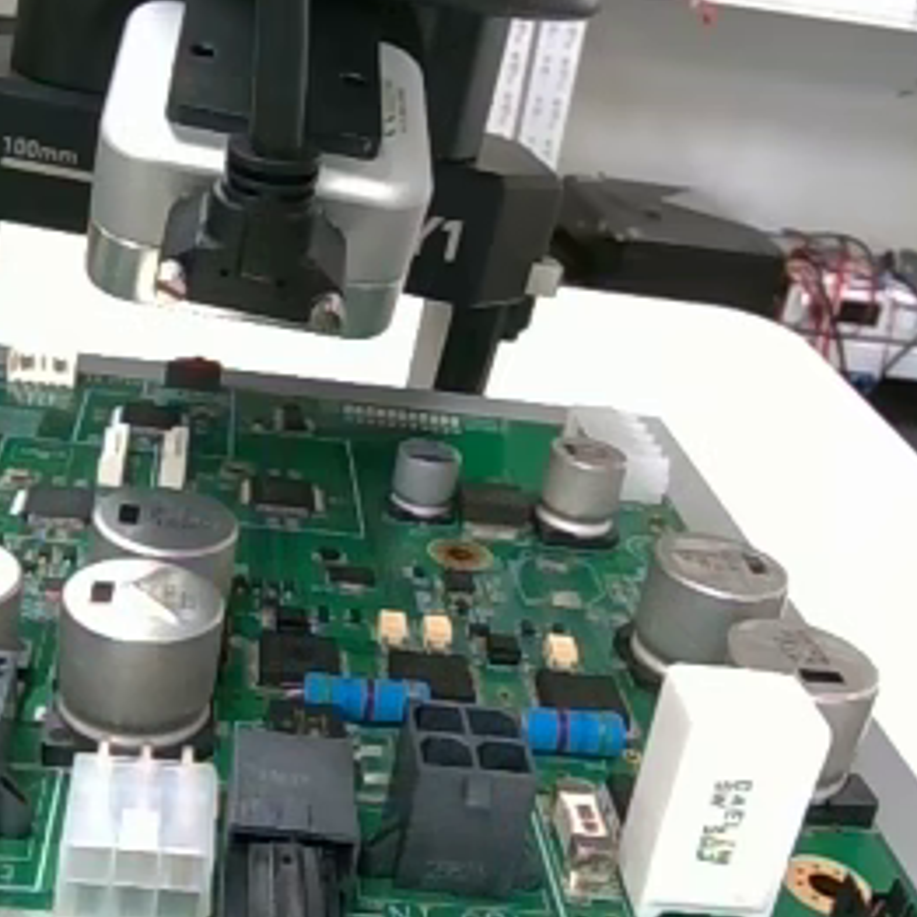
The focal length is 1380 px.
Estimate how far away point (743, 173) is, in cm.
271.6
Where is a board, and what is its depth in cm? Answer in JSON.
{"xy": [344, 453], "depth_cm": 23.4}
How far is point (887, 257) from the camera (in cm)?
264.5
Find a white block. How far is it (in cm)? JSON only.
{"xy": [719, 796], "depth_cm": 12.3}
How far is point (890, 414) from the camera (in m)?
2.63
